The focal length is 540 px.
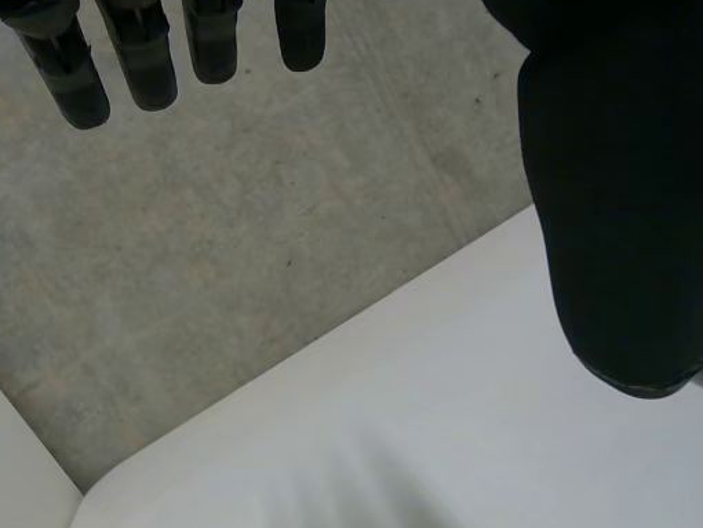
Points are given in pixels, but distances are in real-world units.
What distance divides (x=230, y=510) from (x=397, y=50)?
53.7 cm

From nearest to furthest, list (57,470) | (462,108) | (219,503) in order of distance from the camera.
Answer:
(219,503) → (57,470) → (462,108)

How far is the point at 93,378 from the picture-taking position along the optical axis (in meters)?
0.621

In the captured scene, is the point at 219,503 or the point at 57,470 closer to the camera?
the point at 219,503

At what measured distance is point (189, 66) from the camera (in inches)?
23.85

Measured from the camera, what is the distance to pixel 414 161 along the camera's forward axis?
0.684 meters

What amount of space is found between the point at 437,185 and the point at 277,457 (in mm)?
396

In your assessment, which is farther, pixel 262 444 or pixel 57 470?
pixel 57 470

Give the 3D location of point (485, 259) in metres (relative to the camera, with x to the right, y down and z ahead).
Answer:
(0.150, -0.004, 0.615)

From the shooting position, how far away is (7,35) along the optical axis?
55.8cm

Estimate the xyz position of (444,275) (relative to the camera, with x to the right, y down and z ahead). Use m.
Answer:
(0.108, 0.013, 0.642)

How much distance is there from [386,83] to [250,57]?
0.166m

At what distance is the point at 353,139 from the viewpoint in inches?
26.08

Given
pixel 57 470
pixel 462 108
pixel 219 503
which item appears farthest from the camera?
pixel 462 108

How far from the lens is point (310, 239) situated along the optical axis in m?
0.663

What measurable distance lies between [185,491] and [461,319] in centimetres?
29.9

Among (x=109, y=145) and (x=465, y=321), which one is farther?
(x=109, y=145)

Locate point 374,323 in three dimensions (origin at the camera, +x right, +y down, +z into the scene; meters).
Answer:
(0.025, 0.068, 0.620)

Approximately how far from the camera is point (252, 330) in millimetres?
659

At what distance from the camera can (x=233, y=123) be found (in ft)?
2.053

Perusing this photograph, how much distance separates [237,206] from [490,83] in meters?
0.352

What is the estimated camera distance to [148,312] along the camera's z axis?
62.7cm

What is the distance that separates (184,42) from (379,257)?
1.116ft
